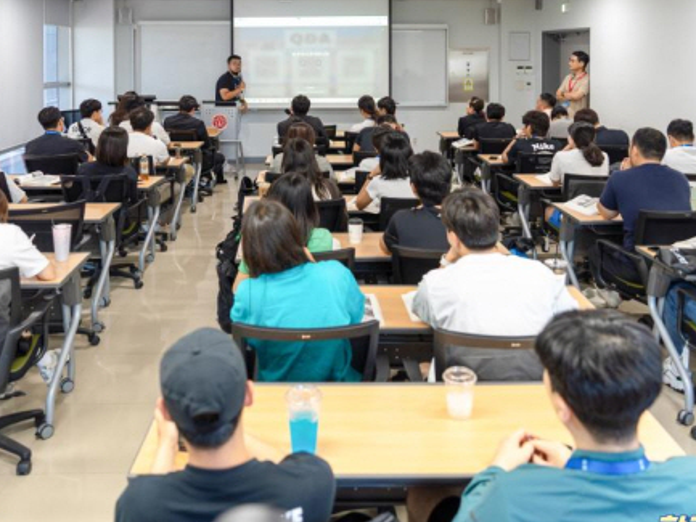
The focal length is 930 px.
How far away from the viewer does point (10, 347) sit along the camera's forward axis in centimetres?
379

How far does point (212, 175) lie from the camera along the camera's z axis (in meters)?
12.0

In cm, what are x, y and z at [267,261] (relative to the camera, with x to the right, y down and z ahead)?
(-27, 0, 309)

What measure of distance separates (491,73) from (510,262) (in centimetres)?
1361

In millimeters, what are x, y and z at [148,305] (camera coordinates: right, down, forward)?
(-1409, 317, 6631)

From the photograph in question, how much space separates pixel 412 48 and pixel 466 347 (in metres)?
13.5

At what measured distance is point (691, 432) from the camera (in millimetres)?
4338

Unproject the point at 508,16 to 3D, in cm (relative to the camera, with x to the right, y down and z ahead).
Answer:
(274, -416, 1569)

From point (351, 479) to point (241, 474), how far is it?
1.51 ft

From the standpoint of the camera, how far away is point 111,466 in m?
4.06

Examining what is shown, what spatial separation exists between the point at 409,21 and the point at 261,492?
14801mm

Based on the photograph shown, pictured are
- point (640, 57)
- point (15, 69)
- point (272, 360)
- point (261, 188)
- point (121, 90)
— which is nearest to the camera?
point (272, 360)

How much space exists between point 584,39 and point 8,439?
12418mm

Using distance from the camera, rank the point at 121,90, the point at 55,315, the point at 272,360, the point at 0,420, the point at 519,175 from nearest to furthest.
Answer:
1. the point at 272,360
2. the point at 0,420
3. the point at 55,315
4. the point at 519,175
5. the point at 121,90

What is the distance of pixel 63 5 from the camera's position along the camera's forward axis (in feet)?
50.7

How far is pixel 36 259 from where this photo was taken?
4162mm

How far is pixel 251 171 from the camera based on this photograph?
14830 millimetres

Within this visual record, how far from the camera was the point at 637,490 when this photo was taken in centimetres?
164

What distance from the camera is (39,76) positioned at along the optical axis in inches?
569

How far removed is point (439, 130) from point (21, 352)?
1264 cm

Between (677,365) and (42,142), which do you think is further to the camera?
(42,142)

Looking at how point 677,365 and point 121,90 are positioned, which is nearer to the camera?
point 677,365

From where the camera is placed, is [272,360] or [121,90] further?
[121,90]
